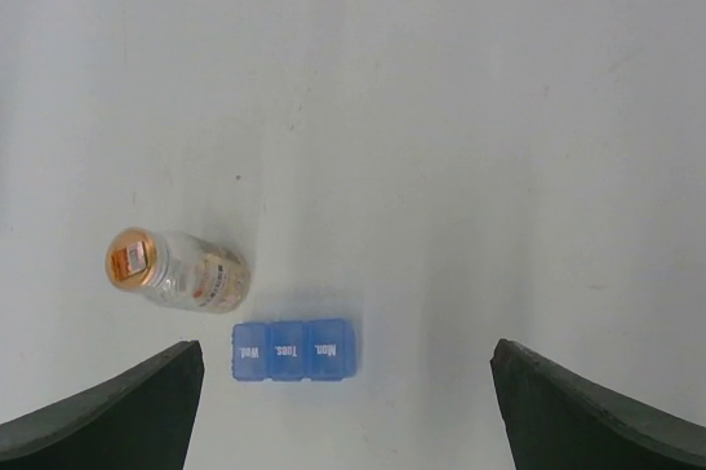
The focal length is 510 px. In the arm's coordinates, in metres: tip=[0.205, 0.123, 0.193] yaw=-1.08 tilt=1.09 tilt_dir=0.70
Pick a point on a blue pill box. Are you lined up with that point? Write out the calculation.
Blue pill box: at (285, 349)
Spot straight below the gripper: (460, 364)
Gap right in the picture ≈ -0.108 m
Gap up in the picture ≈ 0.010 m
Picture right, in the arm's axes = (cos(yaw), sin(yaw)) = (cos(-1.08), sin(-1.08)) = (0.471, -0.882)
Picture up, in the arm's axes = (-sin(yaw), cos(yaw)) = (0.882, 0.471)
Move = gap right × picture right + gap up × picture up = -0.108 × (0.471, -0.882) + 0.010 × (0.882, 0.471) = (-0.042, 0.100) m
Target = tip + move = (0.205, 0.123) + (-0.042, 0.100) = (0.163, 0.223) m
Length of the move = √((-0.042)² + 0.100²) = 0.108 m
Lined up (within 0.02 m)? 0.108 ≥ 0.02, so no
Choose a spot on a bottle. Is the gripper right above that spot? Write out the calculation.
Bottle: at (182, 271)
Spot straight below the gripper: (460, 364)
Gap right in the picture ≈ -0.156 m
Gap up in the picture ≈ 0.057 m
Picture right, in the arm's axes = (cos(yaw), sin(yaw)) = (cos(-1.08), sin(-1.08)) = (0.471, -0.882)
Picture up, in the arm's axes = (-sin(yaw), cos(yaw)) = (0.882, 0.471)
Move = gap right × picture right + gap up × picture up = -0.156 × (0.471, -0.882) + 0.057 × (0.882, 0.471) = (-0.023, 0.164) m
Target = tip + move = (0.205, 0.123) + (-0.023, 0.164) = (0.182, 0.287) m
Length of the move = √((-0.023)² + 0.164²) = 0.166 m
Lined up (within 0.02 m)? 0.166 ≥ 0.02, so no
